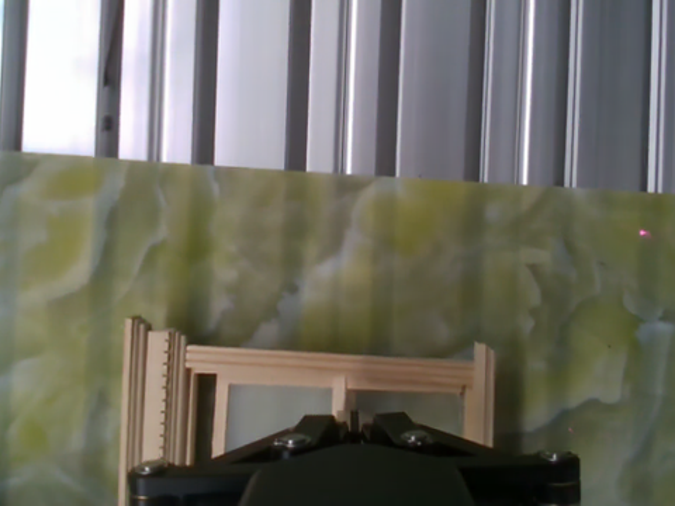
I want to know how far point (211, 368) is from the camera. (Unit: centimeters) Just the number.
26.3

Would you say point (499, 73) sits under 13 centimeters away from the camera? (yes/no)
no

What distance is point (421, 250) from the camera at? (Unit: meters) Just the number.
0.279

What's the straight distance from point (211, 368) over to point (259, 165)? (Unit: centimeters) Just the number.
8.9

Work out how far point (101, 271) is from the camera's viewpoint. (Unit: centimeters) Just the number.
27.5

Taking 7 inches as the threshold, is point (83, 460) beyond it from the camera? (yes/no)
yes

